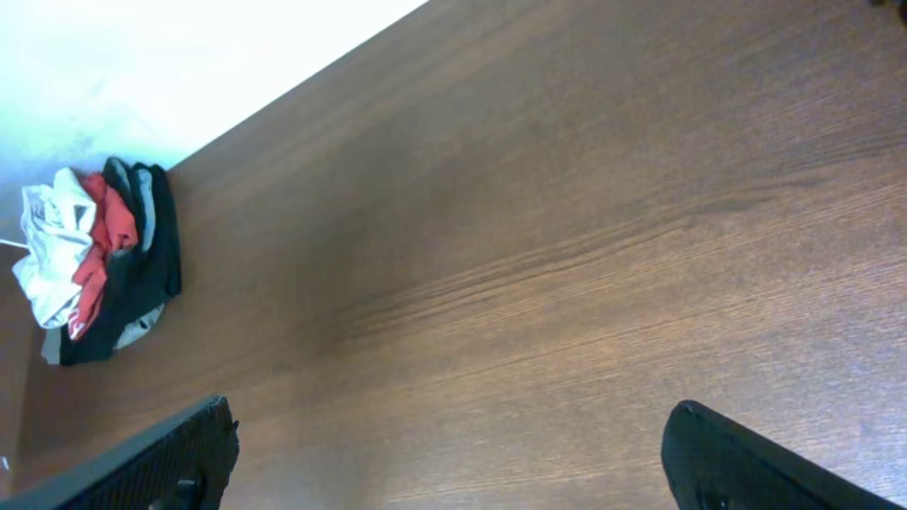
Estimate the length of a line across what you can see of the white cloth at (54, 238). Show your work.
True size ≈ 24.9 cm
Edges: (43, 326), (63, 168)
Size in pixels = √((63 − 43)² + (326 − 168)²) = 159 px
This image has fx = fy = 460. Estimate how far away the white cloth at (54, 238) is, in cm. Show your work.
Distance from the camera = focal length × true size ÷ size in pixels = 460 × 24.9 ÷ 159 = 72.0 cm
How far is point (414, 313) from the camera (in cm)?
50.5
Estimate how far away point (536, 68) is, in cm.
51.3
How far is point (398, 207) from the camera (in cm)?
55.3
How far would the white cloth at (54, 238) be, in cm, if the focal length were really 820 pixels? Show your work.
Distance from the camera = focal length × true size ÷ size in pixels = 820 × 24.9 ÷ 159 = 128.4 cm
